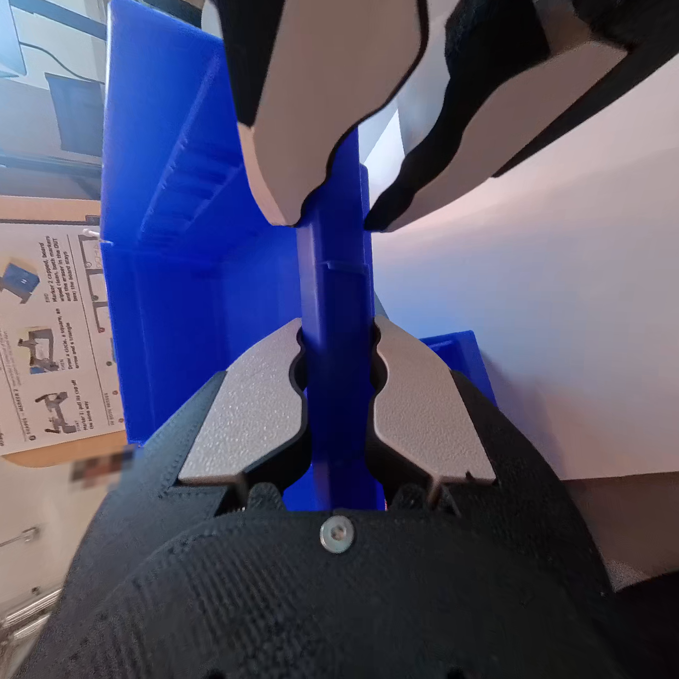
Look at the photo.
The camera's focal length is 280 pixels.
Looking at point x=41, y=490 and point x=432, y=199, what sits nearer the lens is point x=432, y=199.
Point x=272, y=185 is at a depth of 8.5 cm.
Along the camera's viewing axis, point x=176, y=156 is 14.4 cm out.
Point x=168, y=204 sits 19.5 cm from the camera.
